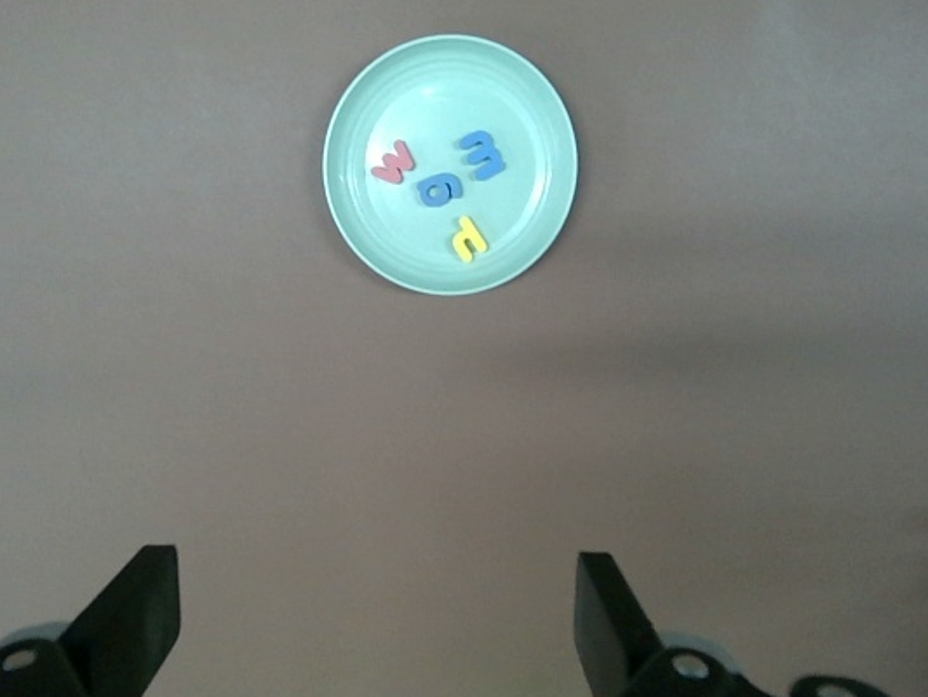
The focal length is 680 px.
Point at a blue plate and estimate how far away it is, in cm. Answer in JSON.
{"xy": [448, 148], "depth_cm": 54.6}
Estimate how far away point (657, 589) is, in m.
0.628
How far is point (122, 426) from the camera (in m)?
0.607
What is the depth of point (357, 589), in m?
0.635
